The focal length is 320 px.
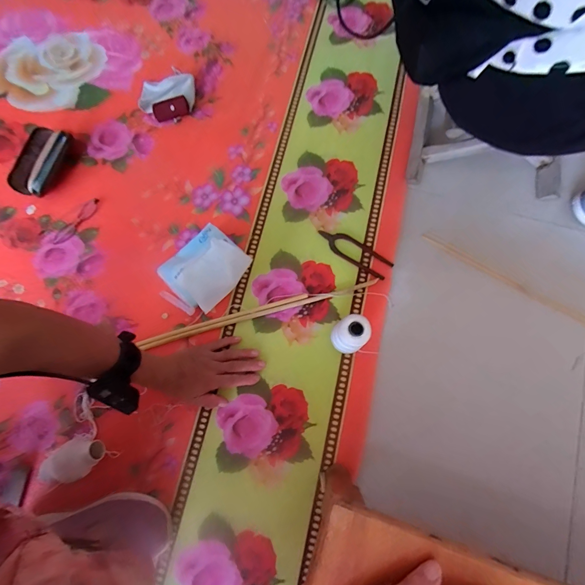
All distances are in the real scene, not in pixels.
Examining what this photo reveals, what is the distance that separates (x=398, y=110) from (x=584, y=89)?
37.9 centimetres

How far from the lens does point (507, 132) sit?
423 millimetres

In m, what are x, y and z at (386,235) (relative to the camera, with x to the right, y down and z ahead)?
(0.181, -0.109, 0.609)

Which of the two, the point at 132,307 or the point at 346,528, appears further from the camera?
the point at 132,307

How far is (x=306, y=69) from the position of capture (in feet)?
2.354

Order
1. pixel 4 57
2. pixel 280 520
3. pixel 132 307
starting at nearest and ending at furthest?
pixel 280 520 → pixel 132 307 → pixel 4 57

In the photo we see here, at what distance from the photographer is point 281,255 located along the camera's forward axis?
0.612 meters

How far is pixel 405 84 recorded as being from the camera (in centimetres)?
67.6

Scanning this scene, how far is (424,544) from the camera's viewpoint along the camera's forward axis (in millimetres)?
294

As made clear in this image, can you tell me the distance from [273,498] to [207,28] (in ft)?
3.247

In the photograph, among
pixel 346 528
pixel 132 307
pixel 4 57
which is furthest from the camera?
pixel 4 57

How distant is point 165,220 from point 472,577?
0.680 metres

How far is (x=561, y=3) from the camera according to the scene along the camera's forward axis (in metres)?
0.292

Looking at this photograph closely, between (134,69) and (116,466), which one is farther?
(134,69)

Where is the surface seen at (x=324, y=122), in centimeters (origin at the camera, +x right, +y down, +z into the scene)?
(6.9, -36.5, 67.7)

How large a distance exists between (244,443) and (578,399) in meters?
0.558

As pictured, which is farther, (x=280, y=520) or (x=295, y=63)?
(x=295, y=63)

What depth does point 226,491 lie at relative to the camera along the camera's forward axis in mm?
513

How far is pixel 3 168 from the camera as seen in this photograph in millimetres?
643

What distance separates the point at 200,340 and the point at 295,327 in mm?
173

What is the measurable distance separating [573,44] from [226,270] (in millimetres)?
513

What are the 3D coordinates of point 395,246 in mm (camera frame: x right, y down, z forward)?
(198, -88, 603)

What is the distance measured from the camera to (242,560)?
48.9cm
